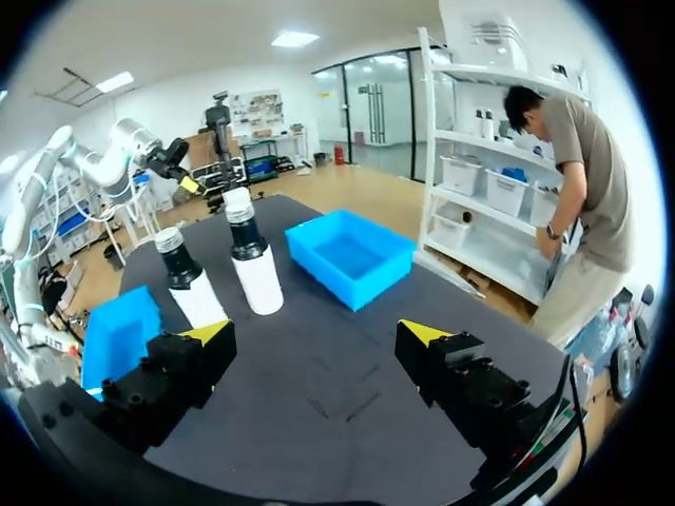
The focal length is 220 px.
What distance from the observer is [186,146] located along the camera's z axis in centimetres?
45.0

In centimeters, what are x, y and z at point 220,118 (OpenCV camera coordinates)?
(-117.7, -144.7, 201.7)

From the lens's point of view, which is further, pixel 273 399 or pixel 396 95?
pixel 396 95

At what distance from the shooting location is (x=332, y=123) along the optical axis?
4.290 meters

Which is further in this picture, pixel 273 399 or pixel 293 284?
pixel 293 284

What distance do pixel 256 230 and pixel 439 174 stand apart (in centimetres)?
312.9

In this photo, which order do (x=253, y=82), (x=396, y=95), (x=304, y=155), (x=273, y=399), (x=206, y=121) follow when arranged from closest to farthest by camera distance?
(x=273, y=399) < (x=206, y=121) < (x=396, y=95) < (x=253, y=82) < (x=304, y=155)

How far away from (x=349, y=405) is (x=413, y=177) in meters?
3.719

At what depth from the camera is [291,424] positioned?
8.34 inches

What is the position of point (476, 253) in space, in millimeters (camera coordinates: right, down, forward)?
(1094, 50, 1355)

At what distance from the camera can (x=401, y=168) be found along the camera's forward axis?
351.4cm

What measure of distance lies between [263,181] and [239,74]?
2.357m

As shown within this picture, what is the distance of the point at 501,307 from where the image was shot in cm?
110.0

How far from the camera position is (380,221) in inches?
88.78

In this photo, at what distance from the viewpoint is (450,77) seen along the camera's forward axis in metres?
1.136

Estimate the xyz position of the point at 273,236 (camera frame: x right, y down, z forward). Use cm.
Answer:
(-14.4, -2.8, 61.2)

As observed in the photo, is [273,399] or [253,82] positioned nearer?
[273,399]

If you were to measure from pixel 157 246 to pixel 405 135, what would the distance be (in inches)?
148.91

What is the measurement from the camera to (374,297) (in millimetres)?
389

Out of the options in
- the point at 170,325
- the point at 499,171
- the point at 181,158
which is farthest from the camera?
the point at 499,171

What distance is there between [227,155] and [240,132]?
78.44 inches

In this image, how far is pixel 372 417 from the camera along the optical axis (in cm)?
21.5

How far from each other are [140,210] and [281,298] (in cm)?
217.2
